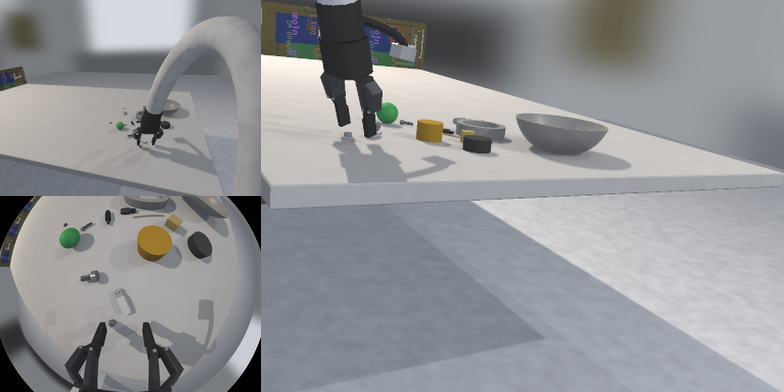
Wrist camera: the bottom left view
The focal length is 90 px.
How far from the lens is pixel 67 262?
0.454 ft

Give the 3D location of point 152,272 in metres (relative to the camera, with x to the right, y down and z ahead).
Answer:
(0.035, -0.034, 0.131)

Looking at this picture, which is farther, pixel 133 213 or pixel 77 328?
pixel 77 328

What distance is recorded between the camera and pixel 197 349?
0.144m

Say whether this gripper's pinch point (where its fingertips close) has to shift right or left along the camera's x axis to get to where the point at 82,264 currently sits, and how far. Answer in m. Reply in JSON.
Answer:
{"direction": "left", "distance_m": 0.080}

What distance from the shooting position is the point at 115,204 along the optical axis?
4.48 inches

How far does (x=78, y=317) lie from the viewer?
5.98 inches

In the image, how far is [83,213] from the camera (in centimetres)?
12.0

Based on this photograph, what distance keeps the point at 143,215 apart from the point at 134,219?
2.1 cm

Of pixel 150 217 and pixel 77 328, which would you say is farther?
pixel 77 328

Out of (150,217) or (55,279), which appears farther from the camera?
(55,279)

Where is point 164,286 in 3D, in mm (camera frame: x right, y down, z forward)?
(56, -13, 132)

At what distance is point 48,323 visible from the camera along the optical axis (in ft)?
0.552

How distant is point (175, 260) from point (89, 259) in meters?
0.151

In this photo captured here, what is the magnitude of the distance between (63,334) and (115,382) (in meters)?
1.879

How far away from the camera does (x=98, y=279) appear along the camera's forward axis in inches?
5.20

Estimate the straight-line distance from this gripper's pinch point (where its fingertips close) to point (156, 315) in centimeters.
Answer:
5.8

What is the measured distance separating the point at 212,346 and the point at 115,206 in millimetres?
1953

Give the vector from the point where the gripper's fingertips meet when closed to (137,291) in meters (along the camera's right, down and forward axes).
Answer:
(0.021, -0.058, 0.007)

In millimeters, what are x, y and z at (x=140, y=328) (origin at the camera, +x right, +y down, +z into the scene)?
(17, 62, 145)

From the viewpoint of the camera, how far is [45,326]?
174 millimetres

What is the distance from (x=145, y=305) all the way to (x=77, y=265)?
14.8cm

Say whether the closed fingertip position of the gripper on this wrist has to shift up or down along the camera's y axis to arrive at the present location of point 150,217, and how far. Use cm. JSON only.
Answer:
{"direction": "up", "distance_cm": 20.2}

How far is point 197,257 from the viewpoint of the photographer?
119 millimetres

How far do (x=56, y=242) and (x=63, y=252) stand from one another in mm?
54
